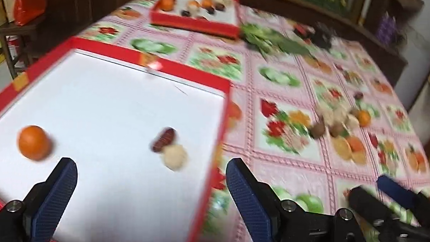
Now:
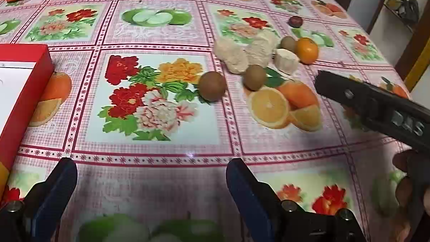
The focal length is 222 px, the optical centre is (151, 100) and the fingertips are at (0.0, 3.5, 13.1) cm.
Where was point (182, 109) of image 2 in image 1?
[303, 139]
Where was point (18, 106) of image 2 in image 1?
[222, 118]
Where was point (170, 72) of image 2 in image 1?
[294, 117]
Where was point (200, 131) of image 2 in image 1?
[312, 153]
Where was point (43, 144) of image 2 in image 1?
[232, 144]
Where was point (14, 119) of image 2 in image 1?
[225, 125]
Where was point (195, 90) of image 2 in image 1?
[307, 130]
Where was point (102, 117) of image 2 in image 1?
[264, 135]
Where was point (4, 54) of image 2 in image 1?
[190, 75]
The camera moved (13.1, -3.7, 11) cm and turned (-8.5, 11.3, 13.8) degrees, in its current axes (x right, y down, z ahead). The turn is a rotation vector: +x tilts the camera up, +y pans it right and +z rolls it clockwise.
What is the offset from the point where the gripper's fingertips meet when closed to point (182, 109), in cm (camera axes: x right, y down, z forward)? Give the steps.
Same point in image 1: (303, 139)
Lens distortion: too large to triangulate
Depth: about 17.4 cm
Right of the camera = (x - centre x) * depth / focal length = (182 - 151) * 17.4 / 222 = 2.4 cm
Down from the camera = (y - centre y) * depth / focal length = (109 - 100) * 17.4 / 222 = 0.7 cm
Offset = (right, down, depth) - fingertips = (2.4, 0.7, 17.4) - (0.0, 3.5, 13.1) = (2.4, -2.8, 4.3) cm
Between the fingers? no
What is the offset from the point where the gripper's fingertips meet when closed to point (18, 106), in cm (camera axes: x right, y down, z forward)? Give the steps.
Same point in image 1: (222, 118)
Lens distortion: too large to triangulate
Depth: about 14.0 cm
Right of the camera: about -9.7 cm
Down from the camera: about 0.5 cm
Offset = (right, down, depth) - fingertips = (-9.7, 0.5, 14.0) - (0.0, 3.5, 13.1) = (-9.7, -3.0, 0.9) cm
Between the fingers? no
